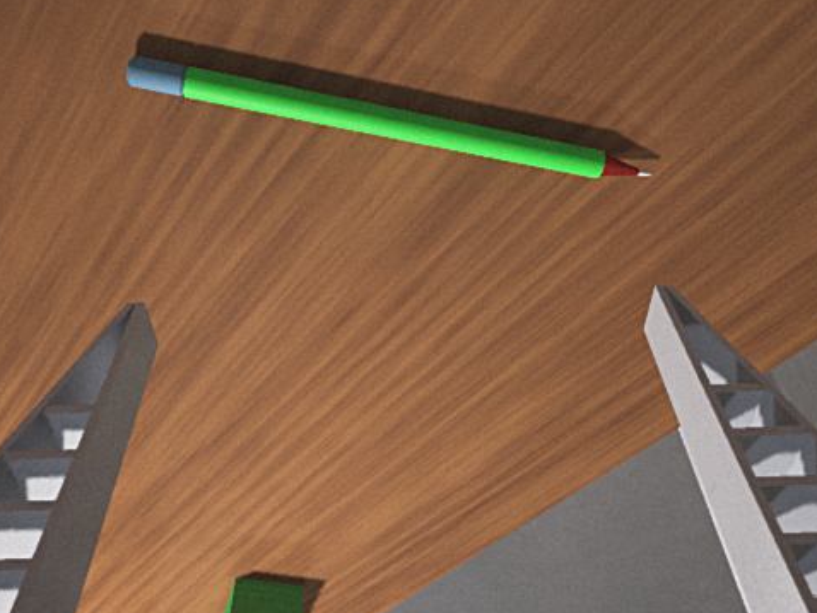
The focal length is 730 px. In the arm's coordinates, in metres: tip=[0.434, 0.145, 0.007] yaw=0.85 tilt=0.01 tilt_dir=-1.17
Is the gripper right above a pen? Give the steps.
Pen: pixel (371, 118)
Where the gripper would land: (396, 137)
Error right in the image ~ -0.006 m
Error up in the image ~ 0.005 m
Image right, in the arm's axes = (cos(yaw), sin(yaw)) = (cos(0.85), sin(0.85)) = (0.660, 0.751)
Image up, in the arm's axes = (-sin(yaw), cos(yaw)) = (-0.751, 0.660)
Move = error right * image right + error up * image up = -0.006 * (0.660, 0.751) + 0.005 * (-0.751, 0.660) = (-0.008, -0.001) m
New position = tip + move = (0.434, 0.145) + (-0.008, -0.001) = (0.426, 0.144) m
Length of the move = sqrt((-0.008)**2 + (-0.001)**2) = 0.008 m
Lined up (within 0.02 m)? 0.008 < 0.02, so yes
